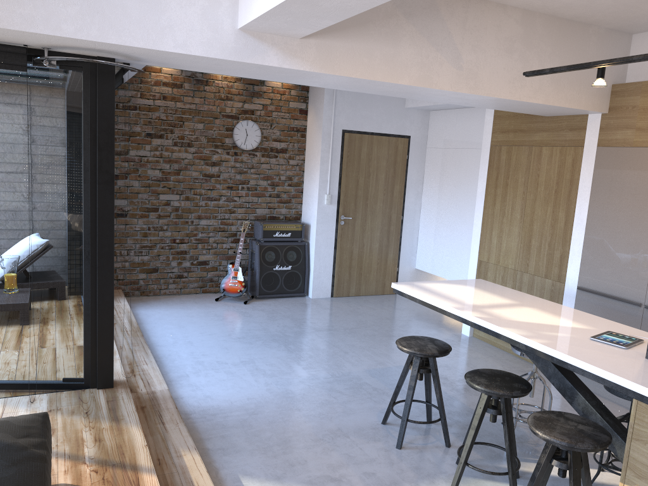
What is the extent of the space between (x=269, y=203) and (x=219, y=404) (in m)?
3.62

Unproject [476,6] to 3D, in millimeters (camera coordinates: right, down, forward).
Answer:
(1015, -1627, 3727)

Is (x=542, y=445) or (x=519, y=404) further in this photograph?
(x=519, y=404)

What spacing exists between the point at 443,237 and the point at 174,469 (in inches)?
197

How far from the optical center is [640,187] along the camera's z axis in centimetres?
419

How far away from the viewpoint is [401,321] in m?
6.36

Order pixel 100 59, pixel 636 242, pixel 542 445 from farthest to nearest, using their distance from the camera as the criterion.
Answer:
pixel 636 242, pixel 542 445, pixel 100 59

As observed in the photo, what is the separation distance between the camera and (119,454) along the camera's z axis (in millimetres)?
2856

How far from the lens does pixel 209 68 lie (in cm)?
346

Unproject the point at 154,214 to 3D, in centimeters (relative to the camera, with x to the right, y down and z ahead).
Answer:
(-198, -43, 657)

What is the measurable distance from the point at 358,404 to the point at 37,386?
2.16 metres

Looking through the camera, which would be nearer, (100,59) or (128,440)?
(128,440)

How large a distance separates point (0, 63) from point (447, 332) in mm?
4694

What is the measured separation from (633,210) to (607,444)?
2429mm

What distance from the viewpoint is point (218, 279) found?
7.03 metres

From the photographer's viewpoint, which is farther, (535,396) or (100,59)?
(535,396)

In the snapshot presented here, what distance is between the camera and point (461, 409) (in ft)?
13.5

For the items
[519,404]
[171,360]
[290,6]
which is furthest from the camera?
[171,360]

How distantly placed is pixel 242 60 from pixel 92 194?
4.00 feet

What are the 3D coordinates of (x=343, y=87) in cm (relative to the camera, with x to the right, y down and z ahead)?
(14, -115, 394)

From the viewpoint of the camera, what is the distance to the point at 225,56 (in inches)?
121

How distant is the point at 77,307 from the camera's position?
353cm

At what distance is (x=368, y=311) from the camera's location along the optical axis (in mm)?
6704
